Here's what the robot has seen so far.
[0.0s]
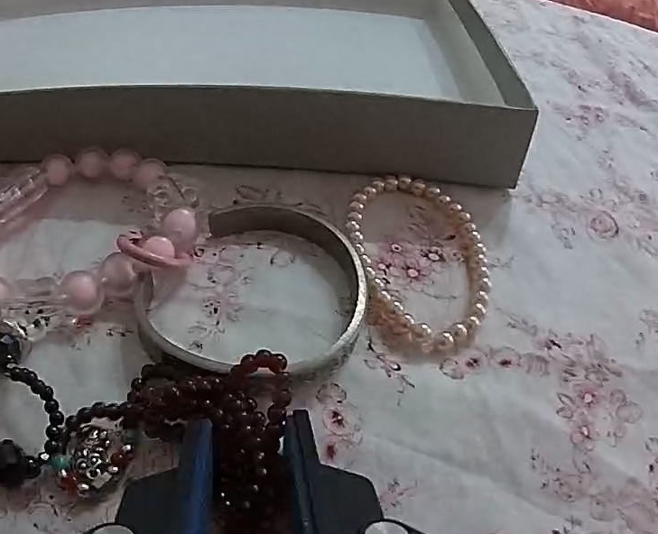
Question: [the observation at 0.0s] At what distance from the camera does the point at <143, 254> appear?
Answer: Roughly 14.9 cm.

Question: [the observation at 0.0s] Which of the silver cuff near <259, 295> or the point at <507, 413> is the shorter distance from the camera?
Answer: The point at <507, 413>, I think.

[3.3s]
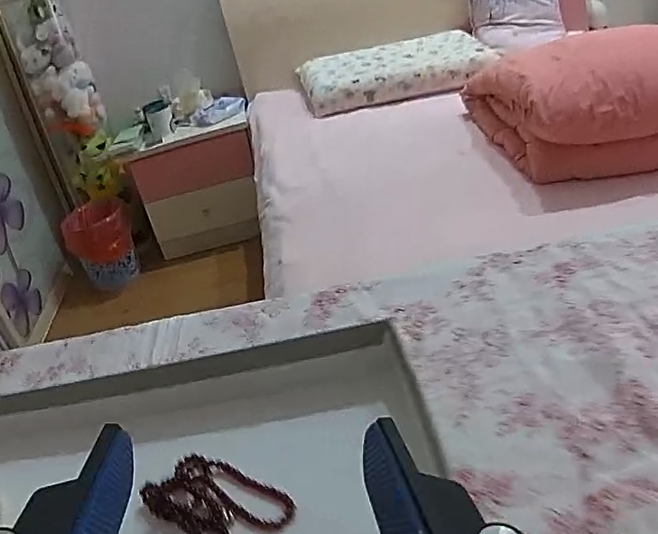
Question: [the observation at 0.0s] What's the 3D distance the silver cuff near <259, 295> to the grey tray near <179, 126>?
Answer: Best guess: 7.0 cm.

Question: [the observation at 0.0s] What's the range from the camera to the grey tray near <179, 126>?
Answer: It's 18.5 cm away.

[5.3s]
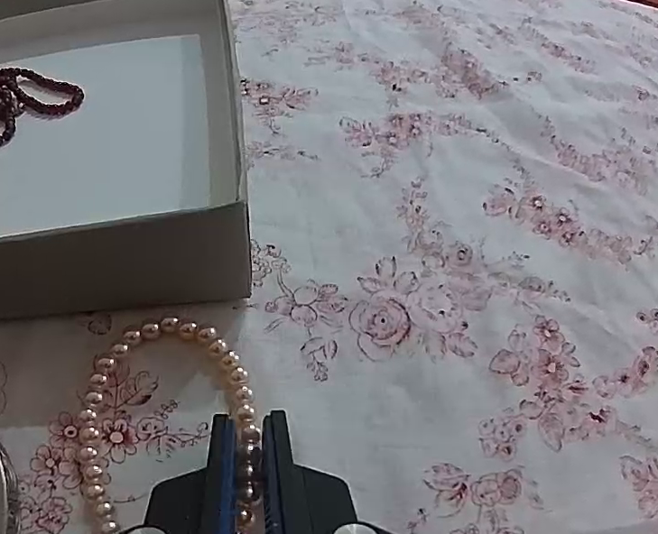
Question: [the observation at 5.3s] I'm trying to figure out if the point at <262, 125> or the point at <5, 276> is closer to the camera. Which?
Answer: the point at <5, 276>

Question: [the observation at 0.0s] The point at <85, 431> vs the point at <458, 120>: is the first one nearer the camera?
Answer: Yes

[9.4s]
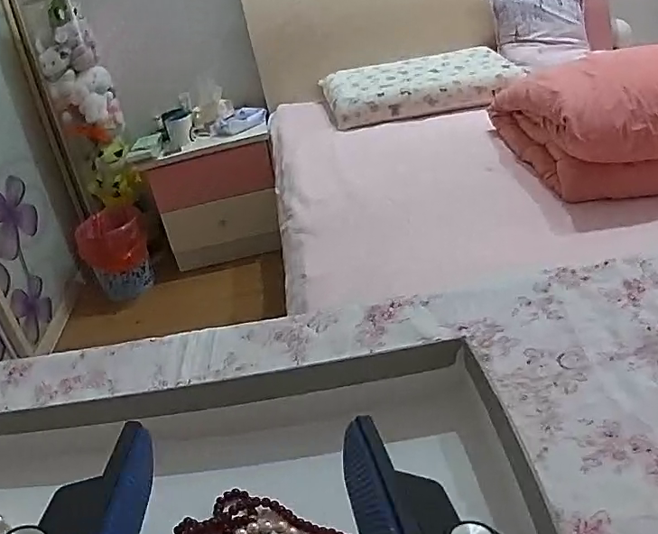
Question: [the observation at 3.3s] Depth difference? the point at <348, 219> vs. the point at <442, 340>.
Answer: 82.1 cm behind.

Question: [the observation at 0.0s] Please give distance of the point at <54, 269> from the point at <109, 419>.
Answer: About 6.0 cm.

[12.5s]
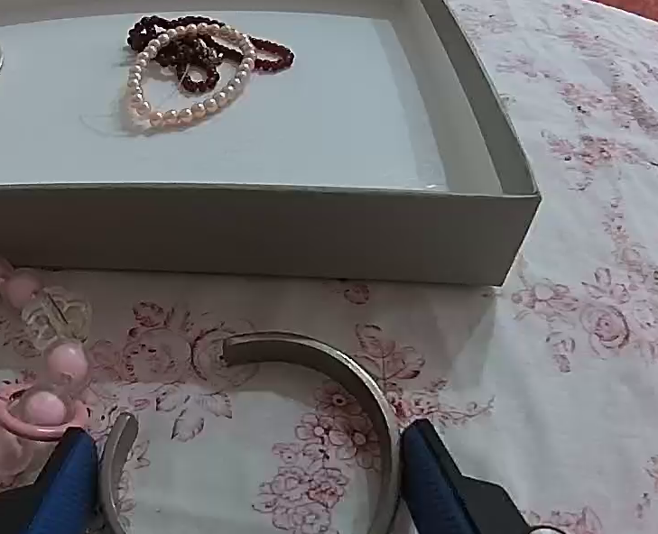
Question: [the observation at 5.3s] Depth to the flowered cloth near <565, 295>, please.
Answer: It's 16.2 cm away.

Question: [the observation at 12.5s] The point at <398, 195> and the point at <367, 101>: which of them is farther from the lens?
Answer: My answer is the point at <367, 101>.

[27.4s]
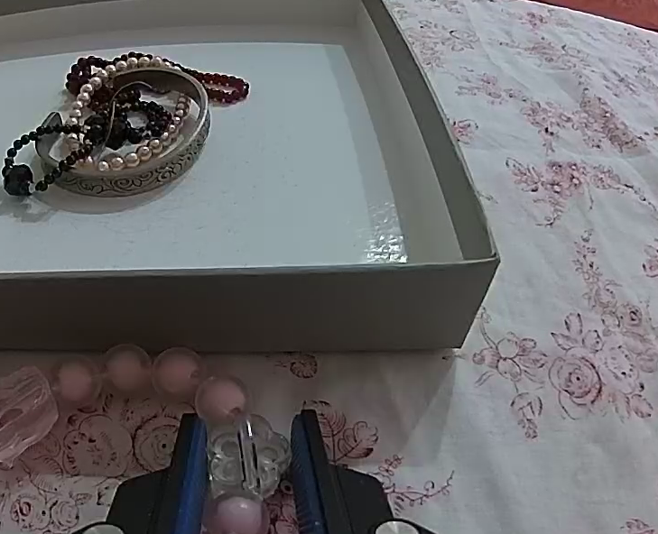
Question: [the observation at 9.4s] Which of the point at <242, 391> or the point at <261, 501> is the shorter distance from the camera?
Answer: Going with the point at <261, 501>.

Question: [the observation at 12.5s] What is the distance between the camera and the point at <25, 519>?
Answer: 7.5 cm.

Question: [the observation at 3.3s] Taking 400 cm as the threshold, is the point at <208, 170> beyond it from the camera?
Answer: No

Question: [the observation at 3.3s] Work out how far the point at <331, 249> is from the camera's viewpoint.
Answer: The point at <331, 249> sits about 105.9 cm away.

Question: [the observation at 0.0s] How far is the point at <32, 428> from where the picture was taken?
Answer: The point at <32, 428> sits about 12.1 cm away.

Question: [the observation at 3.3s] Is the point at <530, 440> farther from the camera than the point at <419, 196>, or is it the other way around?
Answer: The point at <419, 196> sits farther back.

